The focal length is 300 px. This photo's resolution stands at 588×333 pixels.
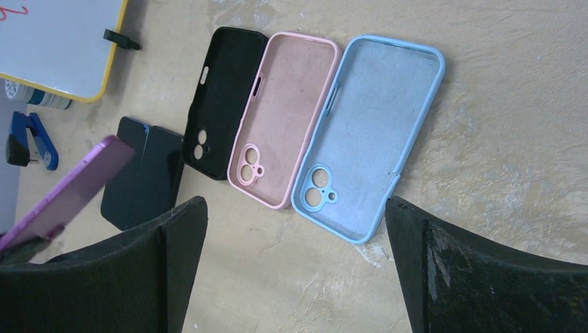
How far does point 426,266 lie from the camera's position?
10.2 centimetres

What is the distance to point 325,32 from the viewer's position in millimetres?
257

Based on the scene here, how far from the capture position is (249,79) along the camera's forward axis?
0.964 feet

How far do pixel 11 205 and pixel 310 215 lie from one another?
745mm

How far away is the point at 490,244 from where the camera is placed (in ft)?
0.284

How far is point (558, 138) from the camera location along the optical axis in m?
0.174

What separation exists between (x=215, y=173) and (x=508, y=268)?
0.286 m

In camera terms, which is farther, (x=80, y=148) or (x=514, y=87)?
(x=80, y=148)

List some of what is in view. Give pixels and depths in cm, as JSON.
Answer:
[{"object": "purple phone", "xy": [65, 191], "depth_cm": 27.3}]

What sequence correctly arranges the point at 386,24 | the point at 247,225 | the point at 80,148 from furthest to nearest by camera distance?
the point at 80,148, the point at 247,225, the point at 386,24

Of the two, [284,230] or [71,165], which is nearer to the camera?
[284,230]

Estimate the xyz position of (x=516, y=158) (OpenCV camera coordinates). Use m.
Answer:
(0.135, -0.008, 0.184)

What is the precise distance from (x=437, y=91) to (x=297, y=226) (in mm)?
155

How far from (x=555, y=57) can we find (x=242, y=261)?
0.945 ft

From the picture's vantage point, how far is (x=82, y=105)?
487 millimetres

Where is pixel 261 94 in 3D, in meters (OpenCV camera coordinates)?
(-0.037, -0.073, 0.286)

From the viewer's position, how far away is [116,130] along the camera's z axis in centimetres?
43.0

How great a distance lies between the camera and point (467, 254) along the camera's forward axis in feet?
0.257
